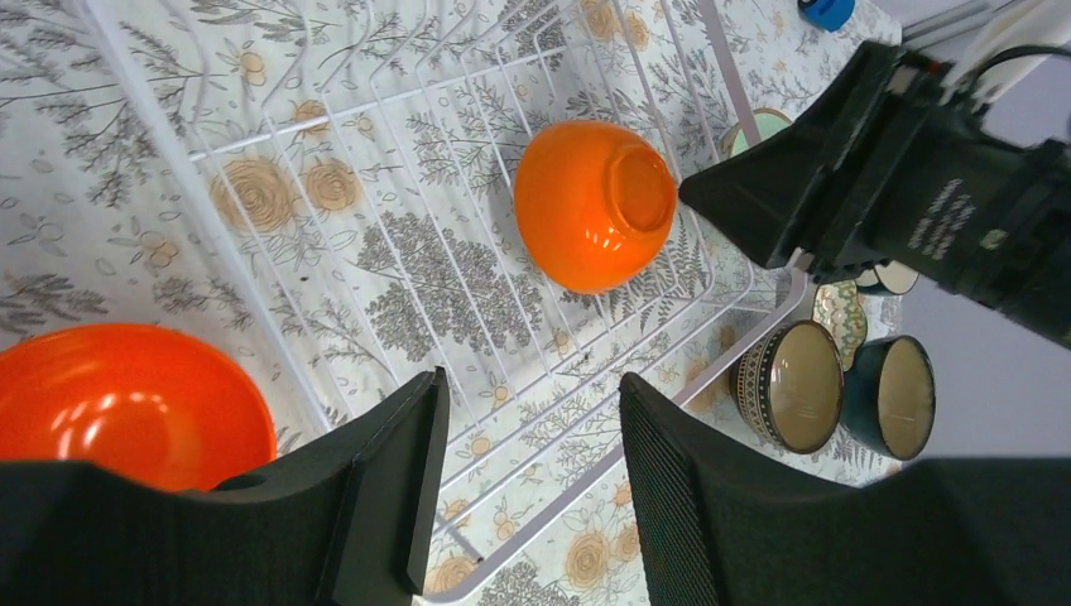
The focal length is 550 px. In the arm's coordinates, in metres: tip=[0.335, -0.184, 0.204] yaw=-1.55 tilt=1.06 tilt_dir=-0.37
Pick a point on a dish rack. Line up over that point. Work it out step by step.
Dish rack: at (430, 100)
Going straight down, the gripper lands at: (345, 359)
Error right in the image ≈ 0.046 m
Error up in the image ≈ 0.162 m
Image right, in the arm's axes = (cos(yaw), sin(yaw)) = (cos(-1.55), sin(-1.55)) = (0.021, -1.000)
Image up, in the arm's axes = (-sin(yaw), cos(yaw)) = (1.000, 0.021)
Move = error right × image right + error up × image up = 0.046 × (0.021, -1.000) + 0.162 × (1.000, 0.021) = (0.163, -0.043) m
New position = tip + move = (0.335, -0.184) + (0.163, -0.043) = (0.498, -0.227) m
Distance to move = √(0.163² + (-0.043)²) = 0.169 m
Already lined up (within 0.02 m)? 0.169 ≥ 0.02, so no
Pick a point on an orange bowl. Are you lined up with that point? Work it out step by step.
Orange bowl: at (596, 186)
Going straight down, the gripper lands at: (345, 359)
Error right in the image ≈ 0.122 m
Error up in the image ≈ 0.101 m
Image right, in the arm's axes = (cos(yaw), sin(yaw)) = (cos(-1.55), sin(-1.55)) = (0.021, -1.000)
Image up, in the arm's axes = (-sin(yaw), cos(yaw)) = (1.000, 0.021)
Move = error right × image right + error up × image up = 0.122 × (0.021, -1.000) + 0.101 × (1.000, 0.021) = (0.104, -0.120) m
New position = tip + move = (0.335, -0.184) + (0.104, -0.120) = (0.439, -0.304) m
Distance to move = √(0.104² + (-0.120)²) = 0.159 m
Lined up (within 0.02 m)? 0.159 ≥ 0.02, so no
